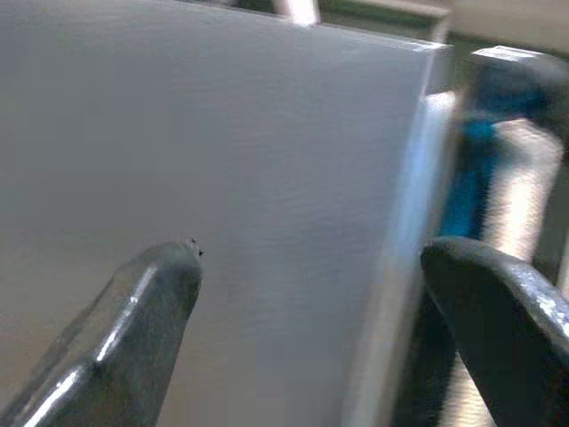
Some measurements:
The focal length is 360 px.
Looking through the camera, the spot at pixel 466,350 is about 81 mm away.
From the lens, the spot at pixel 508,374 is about 69 mm away.
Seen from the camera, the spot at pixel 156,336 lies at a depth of 71 mm.
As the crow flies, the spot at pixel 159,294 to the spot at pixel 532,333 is 69 mm.
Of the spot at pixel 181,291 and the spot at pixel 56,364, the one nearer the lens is the spot at pixel 56,364.
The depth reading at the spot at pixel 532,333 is 61 mm.
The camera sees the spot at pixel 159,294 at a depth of 74 mm.
